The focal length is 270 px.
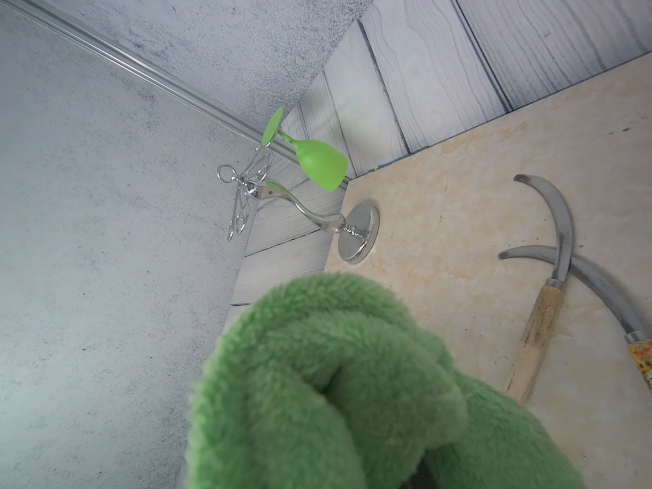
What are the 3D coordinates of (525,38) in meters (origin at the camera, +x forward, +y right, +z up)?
(0.332, 0.246, 0.236)

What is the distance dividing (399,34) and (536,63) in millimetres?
184

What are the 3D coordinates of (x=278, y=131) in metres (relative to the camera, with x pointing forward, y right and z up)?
(0.548, -0.088, 0.201)

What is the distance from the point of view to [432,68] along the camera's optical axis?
417 millimetres

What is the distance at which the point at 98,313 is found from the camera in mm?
620

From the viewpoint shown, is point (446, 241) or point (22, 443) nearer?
point (446, 241)

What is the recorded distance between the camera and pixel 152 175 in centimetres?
67.2

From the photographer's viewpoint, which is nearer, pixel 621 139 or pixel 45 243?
pixel 621 139

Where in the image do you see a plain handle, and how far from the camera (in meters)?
(540,322), 0.271 meters

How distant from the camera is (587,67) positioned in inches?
12.91

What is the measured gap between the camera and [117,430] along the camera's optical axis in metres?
0.629

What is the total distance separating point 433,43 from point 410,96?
9.8 centimetres

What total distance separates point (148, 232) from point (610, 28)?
0.831 metres

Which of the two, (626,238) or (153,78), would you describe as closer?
(626,238)

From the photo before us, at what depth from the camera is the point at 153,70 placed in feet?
2.148

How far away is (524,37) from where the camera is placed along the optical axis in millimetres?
332

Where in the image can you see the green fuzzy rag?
(340, 380)

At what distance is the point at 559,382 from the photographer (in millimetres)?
256

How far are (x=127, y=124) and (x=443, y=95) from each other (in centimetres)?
66.1
